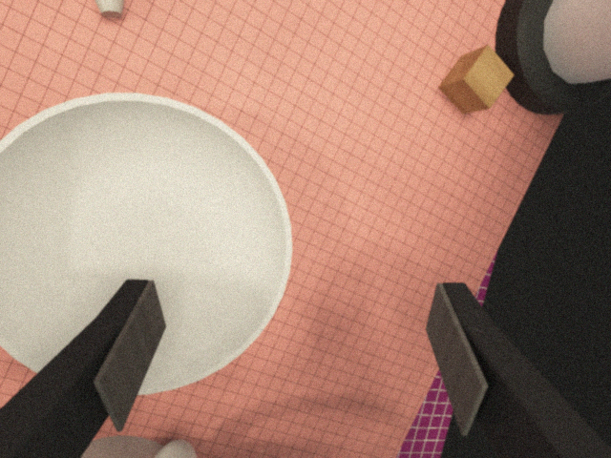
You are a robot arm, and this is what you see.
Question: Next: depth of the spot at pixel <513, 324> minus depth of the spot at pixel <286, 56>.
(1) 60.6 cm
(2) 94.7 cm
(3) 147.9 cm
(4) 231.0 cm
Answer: (2) 94.7 cm

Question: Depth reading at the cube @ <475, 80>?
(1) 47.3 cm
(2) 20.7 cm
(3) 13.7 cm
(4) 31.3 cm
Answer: (2) 20.7 cm

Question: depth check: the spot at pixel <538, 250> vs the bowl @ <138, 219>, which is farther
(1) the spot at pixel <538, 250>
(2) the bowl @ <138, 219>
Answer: (1) the spot at pixel <538, 250>

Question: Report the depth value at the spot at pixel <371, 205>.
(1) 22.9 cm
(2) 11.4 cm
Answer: (1) 22.9 cm

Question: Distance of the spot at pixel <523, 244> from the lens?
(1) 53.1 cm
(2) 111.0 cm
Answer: (2) 111.0 cm

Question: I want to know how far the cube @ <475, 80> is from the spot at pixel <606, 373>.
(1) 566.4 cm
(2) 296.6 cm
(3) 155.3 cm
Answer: (3) 155.3 cm

